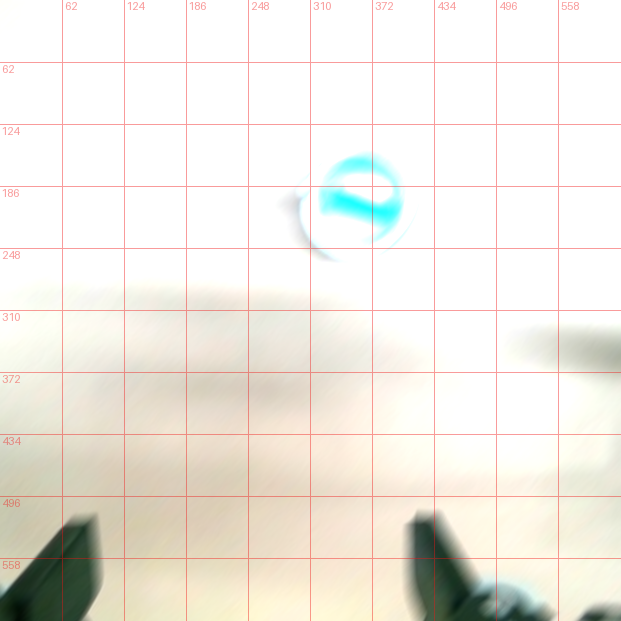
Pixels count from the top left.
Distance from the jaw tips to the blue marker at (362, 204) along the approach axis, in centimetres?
34.8
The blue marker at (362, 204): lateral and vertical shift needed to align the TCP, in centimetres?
right by 8.3 and up by 13.9
